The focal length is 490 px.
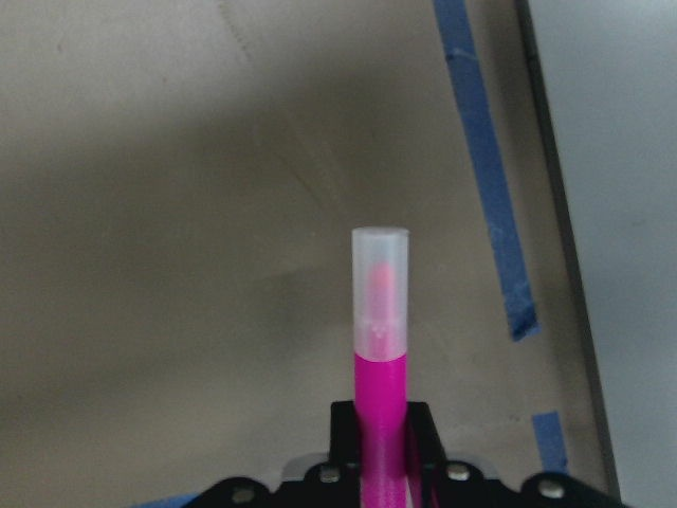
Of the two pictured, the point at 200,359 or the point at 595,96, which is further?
the point at 200,359

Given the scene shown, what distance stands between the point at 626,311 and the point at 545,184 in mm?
52

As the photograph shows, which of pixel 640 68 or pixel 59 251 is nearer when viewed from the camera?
pixel 640 68

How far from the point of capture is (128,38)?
161mm

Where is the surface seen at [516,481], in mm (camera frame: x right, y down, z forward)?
(38, 48, 105)

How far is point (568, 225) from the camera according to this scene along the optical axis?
163mm

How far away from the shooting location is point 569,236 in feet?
0.543

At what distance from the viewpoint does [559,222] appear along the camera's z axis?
169 mm

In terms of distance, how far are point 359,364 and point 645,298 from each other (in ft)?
0.337

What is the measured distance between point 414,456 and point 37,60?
171mm

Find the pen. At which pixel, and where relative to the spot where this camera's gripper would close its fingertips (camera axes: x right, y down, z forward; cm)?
[378, 350], offset (-0.2, -3.1, -2.3)

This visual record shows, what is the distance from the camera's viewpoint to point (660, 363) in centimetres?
17.1

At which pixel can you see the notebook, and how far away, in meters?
(623, 159), 0.158 meters

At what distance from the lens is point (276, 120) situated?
166 millimetres

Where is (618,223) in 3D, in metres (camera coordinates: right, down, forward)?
(0.091, -0.011, 0.162)

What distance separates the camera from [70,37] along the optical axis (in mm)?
162

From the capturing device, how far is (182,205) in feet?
0.563

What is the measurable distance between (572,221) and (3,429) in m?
0.223
